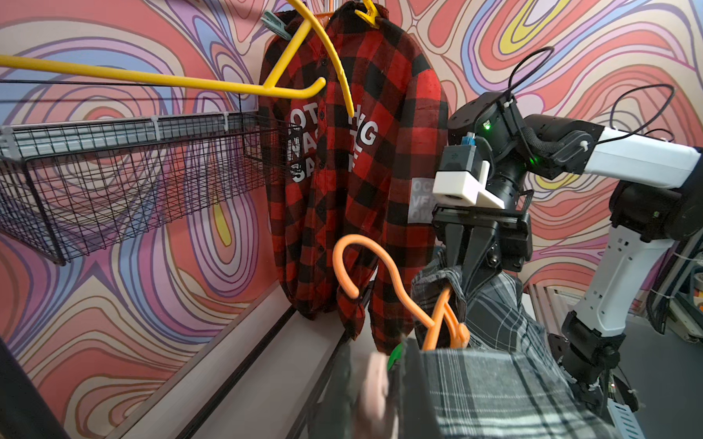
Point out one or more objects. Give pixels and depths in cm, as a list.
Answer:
- teal clothespin (276, 24): 48.3 cm

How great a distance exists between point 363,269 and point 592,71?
69.1cm

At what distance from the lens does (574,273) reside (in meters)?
0.763

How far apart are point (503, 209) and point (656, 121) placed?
663 mm

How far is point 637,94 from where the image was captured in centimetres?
58.1

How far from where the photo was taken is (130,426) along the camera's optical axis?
1.563ft

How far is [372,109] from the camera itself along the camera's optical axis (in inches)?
16.70

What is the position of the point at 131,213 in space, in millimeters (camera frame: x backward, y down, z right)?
(-445, -10, -363)

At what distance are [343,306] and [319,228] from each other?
0.533 feet

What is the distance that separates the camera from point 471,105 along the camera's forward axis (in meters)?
0.322

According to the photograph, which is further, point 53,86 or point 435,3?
point 435,3

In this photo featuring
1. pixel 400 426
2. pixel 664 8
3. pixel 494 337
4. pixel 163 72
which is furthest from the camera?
pixel 664 8

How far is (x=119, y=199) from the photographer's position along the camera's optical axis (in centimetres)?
42.6

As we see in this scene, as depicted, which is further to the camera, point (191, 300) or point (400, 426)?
point (191, 300)

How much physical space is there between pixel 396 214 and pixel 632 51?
662 mm

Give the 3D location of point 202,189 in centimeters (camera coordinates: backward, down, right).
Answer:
(-55.4, -6.0, -30.8)

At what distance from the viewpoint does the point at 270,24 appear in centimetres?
46.1

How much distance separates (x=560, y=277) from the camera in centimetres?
78.1
